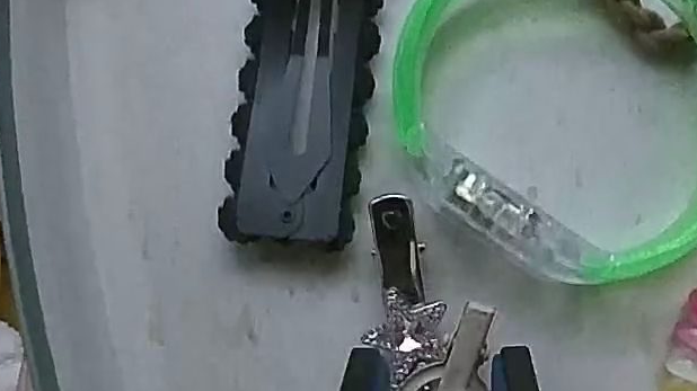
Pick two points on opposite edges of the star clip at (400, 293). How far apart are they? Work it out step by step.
Actual span ~ 3.6 cm
Endpoints: (390, 194), (409, 375)
Apparent span = sqrt((409 - 390)**2 + (375 - 194)**2) = 182 px
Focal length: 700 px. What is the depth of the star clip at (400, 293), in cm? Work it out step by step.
Distance = focal length * actual span / apparent span = 700 * 3.6 / 182 = 13.8 cm
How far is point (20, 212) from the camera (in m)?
0.112
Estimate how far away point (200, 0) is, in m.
0.151
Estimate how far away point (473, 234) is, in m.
0.144
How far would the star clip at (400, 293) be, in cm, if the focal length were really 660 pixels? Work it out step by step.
Distance = focal length * actual span / apparent span = 660 * 3.6 / 182 = 13.1 cm
